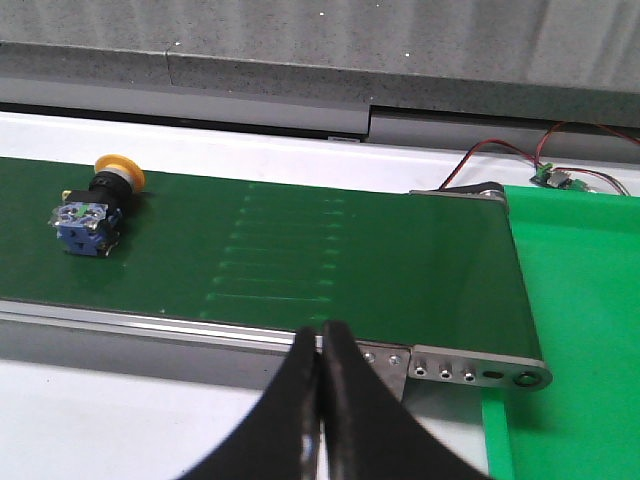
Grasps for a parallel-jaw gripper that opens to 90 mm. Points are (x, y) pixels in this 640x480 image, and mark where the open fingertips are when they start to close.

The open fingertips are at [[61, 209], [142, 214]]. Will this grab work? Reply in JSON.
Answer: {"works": true}

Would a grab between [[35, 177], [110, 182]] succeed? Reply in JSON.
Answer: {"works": false, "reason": "finger_hits_object"}

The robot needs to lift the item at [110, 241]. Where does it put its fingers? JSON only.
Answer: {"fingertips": [[46, 212], [152, 218]]}

